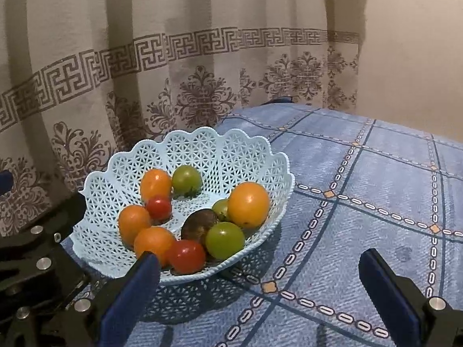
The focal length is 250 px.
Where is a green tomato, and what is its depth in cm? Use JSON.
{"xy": [224, 240], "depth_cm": 17.5}
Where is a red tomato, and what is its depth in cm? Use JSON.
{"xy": [186, 256], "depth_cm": 17.4}
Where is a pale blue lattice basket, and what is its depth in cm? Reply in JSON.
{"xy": [226, 160], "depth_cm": 29.3}
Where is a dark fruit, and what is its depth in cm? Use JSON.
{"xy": [199, 222], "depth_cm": 20.3}
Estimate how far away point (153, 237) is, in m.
0.18
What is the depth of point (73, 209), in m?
0.12
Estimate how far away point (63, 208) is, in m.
0.11
